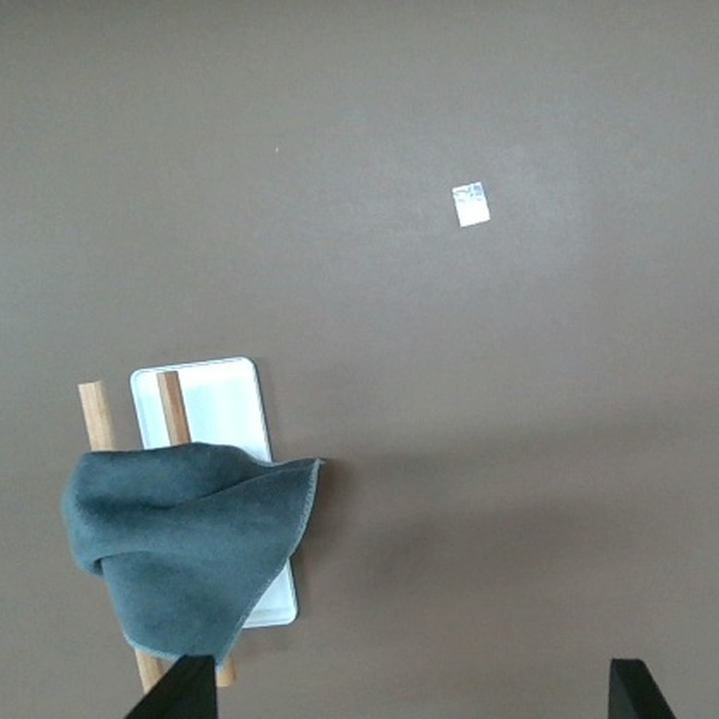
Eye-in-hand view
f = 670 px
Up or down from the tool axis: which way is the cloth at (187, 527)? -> Down.
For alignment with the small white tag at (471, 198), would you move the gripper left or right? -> Right.
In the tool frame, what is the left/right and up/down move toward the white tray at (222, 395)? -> 18.9 centimetres to the left and 4.7 centimetres up.
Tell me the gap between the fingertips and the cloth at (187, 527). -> 33.6 centimetres.
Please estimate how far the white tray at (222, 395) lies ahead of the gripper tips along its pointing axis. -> 39.9 centimetres.
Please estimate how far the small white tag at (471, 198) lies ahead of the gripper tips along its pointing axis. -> 38.6 centimetres.
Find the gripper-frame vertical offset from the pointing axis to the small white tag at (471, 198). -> 20.6 centimetres up.
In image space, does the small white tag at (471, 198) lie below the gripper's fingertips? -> No.
